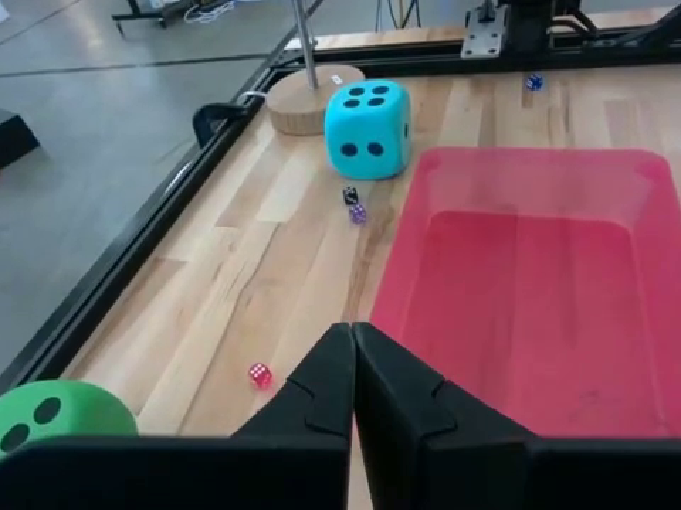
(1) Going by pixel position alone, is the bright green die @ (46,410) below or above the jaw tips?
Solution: below
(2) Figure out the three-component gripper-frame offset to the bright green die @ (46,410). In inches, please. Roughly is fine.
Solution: 7 to the left; 5 down; 5 forward
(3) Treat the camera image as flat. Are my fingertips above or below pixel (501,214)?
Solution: below
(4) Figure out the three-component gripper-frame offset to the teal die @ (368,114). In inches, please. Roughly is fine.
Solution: 2 to the right; 1 up; 15 forward
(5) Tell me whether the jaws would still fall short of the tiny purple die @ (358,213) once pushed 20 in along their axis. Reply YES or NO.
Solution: NO
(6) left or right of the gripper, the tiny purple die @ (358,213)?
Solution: right
